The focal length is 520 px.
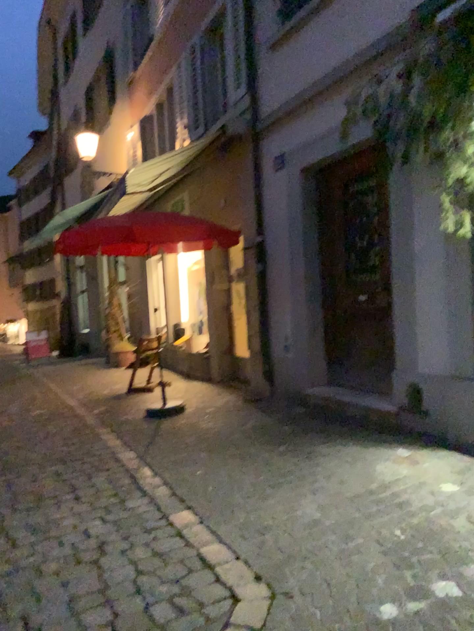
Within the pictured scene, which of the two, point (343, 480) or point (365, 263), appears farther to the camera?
point (365, 263)

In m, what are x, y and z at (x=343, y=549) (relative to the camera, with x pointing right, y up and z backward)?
(0.50, -1.13, -2.46)

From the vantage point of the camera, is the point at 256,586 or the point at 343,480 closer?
the point at 256,586

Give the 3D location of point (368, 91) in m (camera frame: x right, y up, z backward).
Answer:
(1.01, 1.67, -4.02)

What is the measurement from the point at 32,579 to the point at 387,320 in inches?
132

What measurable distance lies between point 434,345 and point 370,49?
2442 mm

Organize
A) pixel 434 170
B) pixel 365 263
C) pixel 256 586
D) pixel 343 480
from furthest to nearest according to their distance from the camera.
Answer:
1. pixel 365 263
2. pixel 434 170
3. pixel 343 480
4. pixel 256 586

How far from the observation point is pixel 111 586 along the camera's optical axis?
231 cm

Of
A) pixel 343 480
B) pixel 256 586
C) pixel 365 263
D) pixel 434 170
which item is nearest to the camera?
pixel 256 586

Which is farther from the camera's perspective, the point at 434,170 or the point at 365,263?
the point at 365,263

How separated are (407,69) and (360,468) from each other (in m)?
2.65

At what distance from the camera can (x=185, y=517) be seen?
2.97 metres

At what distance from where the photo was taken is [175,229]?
4859mm

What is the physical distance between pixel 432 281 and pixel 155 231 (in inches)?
97.0

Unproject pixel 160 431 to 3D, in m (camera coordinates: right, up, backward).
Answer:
(-0.68, -1.10, -4.70)

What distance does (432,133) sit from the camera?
11.4 feet

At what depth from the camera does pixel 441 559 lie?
7.55ft

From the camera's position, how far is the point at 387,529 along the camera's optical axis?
259cm

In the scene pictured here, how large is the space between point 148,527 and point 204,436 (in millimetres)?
1570

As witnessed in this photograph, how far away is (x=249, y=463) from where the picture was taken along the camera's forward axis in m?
3.69

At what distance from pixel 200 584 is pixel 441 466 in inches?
69.5

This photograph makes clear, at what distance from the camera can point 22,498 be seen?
11.2ft

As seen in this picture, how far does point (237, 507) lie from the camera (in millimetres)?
3021
